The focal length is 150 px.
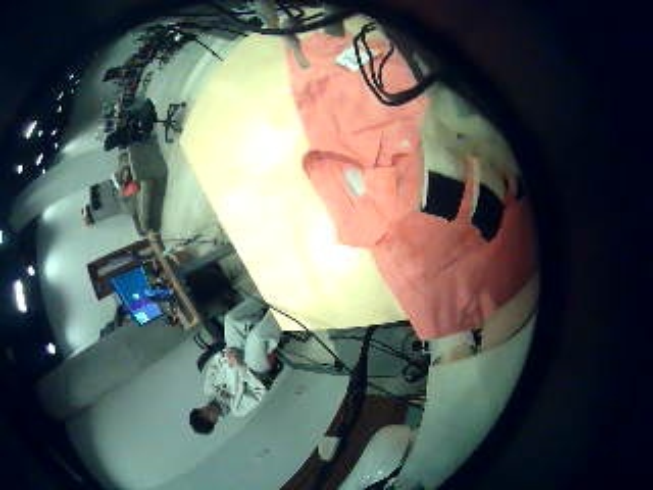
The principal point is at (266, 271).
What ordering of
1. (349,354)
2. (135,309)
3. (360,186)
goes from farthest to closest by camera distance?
(135,309) → (349,354) → (360,186)

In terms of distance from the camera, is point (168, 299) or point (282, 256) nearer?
point (282, 256)

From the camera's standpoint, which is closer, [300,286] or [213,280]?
[300,286]

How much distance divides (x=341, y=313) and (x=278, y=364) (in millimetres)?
1258

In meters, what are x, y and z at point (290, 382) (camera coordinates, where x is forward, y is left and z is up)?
(1.642, -0.299, -1.399)

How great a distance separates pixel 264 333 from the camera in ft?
3.36

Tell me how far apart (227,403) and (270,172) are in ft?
5.20

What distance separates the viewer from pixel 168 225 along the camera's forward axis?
113.98 inches

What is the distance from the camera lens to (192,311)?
93.7cm

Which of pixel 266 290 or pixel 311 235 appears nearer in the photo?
pixel 311 235

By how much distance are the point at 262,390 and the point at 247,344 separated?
44.4 cm

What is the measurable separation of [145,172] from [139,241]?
2.10 meters

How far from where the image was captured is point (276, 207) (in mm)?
297

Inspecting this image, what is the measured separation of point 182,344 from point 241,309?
1485 mm

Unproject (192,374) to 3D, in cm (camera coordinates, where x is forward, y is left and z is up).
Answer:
(163.2, 96.7, -134.7)

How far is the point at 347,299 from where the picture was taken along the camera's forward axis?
0.922 feet

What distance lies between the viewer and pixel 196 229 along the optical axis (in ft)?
6.94

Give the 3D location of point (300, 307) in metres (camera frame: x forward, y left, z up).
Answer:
(0.373, -0.086, -0.090)

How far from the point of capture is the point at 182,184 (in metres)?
1.91

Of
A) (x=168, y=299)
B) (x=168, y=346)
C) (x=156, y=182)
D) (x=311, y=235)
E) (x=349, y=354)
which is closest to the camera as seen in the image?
(x=311, y=235)

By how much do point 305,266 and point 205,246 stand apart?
2101 millimetres

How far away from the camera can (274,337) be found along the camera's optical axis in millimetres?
1034

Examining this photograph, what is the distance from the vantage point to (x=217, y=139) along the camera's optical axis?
0.31m
